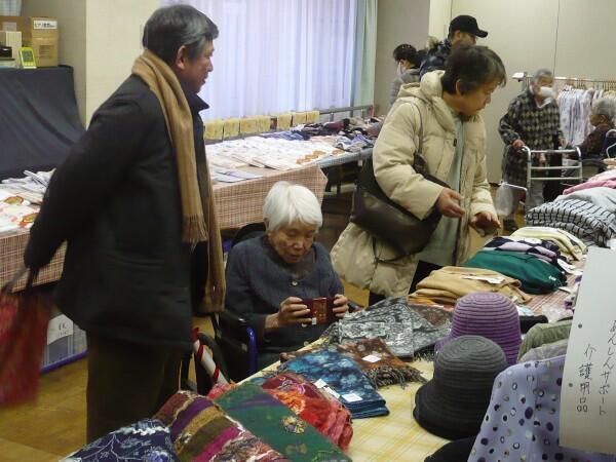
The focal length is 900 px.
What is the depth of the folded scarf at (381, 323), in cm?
258.6
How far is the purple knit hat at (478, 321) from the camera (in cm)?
215.4
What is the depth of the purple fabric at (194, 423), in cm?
161.4
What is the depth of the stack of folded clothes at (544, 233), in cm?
359.0
